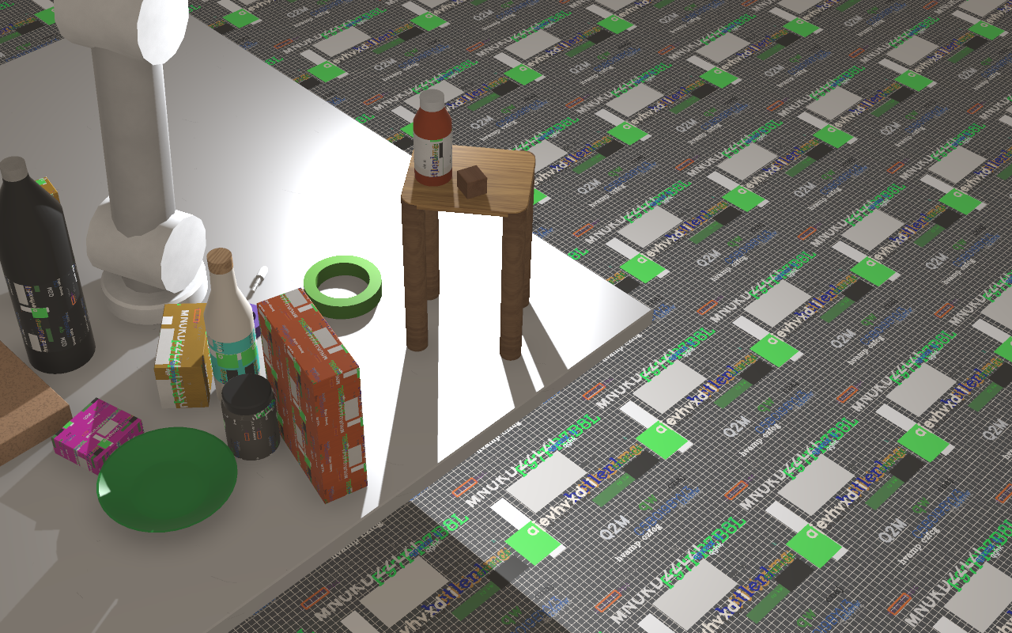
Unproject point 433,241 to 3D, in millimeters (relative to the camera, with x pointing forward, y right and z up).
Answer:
(1929, -98, 101)

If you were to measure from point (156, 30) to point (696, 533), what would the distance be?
135.3 cm

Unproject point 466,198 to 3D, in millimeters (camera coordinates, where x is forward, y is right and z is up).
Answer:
(1761, -48, 146)

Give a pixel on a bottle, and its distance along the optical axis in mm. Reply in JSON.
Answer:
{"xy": [228, 323], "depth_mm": 1743}

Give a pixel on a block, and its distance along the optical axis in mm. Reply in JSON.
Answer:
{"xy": [472, 182], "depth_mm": 1747}

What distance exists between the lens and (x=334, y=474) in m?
1.70

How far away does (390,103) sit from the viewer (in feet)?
11.59

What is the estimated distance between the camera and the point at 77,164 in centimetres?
221.3

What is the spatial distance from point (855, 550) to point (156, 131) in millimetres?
1446

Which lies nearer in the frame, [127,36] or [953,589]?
[127,36]

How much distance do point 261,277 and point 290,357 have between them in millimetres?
412

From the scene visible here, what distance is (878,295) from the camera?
3.04m

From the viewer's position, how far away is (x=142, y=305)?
1927 mm

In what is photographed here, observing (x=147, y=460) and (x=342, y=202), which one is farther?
(x=342, y=202)

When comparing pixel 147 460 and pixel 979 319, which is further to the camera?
pixel 979 319

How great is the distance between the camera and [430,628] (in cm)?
239.4

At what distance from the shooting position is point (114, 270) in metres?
1.92

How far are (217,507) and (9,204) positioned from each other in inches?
17.43

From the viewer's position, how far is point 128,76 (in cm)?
174.3
